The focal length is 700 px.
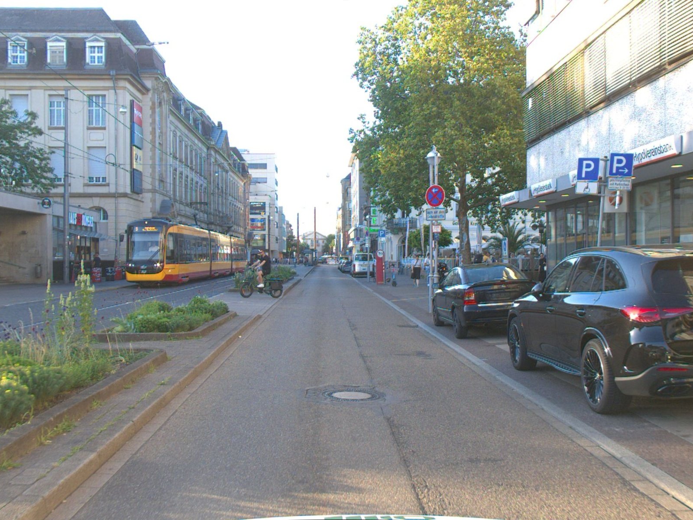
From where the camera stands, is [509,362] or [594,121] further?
[594,121]

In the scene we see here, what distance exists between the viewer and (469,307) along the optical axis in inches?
530

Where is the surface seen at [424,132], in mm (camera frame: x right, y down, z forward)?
(4426, -6900, 39762)

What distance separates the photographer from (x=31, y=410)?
566 centimetres

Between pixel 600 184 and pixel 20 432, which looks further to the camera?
pixel 600 184

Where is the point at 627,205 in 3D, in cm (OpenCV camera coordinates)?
(685, -126, 1708)

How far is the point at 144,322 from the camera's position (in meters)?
12.3

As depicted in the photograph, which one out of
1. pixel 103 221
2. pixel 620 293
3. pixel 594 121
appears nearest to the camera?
pixel 620 293

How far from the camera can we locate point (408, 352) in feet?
39.9

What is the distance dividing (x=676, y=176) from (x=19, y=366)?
1341 cm

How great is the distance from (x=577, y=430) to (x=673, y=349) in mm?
1088

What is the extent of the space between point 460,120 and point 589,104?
18.5m

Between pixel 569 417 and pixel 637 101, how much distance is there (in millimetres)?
10808

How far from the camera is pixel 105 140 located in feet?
204

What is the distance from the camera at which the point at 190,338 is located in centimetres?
1220

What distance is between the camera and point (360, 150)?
1718 inches

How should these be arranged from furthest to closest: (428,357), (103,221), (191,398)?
(103,221) > (428,357) > (191,398)

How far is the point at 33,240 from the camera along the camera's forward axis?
41.6 meters

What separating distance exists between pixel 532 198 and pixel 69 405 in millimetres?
16663

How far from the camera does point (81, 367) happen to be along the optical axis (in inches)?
294

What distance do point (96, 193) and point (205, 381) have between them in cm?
5759

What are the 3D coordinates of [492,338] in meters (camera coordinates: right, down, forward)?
(2.85, 1.46, 13.66)

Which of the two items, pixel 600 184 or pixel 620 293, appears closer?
pixel 620 293
